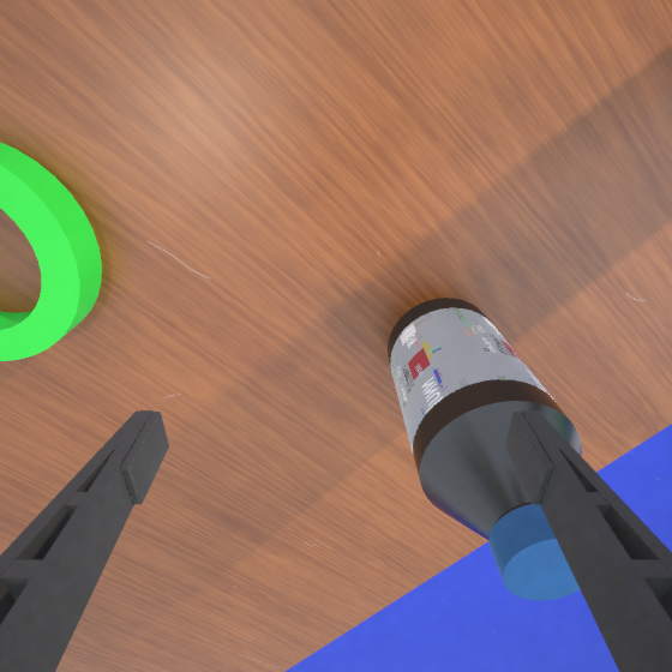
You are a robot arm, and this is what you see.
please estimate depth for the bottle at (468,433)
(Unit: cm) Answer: roughly 15.7 cm
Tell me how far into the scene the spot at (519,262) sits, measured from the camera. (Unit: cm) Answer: roughly 23.9 cm
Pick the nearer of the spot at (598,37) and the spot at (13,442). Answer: the spot at (598,37)
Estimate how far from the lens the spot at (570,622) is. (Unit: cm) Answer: roughly 160.8 cm
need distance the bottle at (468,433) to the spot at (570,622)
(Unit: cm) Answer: roughly 196.6 cm
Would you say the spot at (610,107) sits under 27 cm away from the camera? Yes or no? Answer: yes
